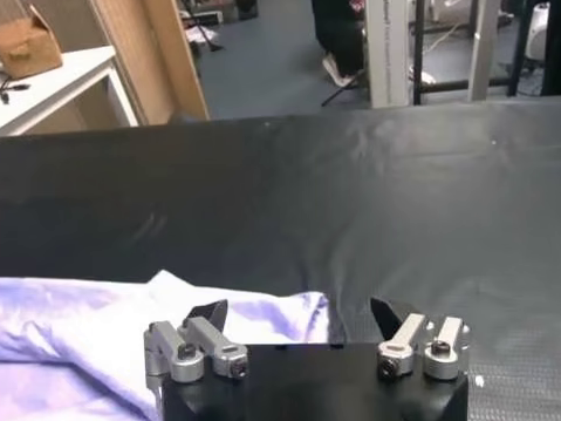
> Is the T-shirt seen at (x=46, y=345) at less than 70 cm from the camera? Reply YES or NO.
YES.
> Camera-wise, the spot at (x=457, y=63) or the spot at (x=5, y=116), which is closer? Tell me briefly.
The spot at (x=5, y=116) is closer to the camera.
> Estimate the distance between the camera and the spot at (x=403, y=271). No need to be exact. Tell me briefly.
The depth is 31 cm.
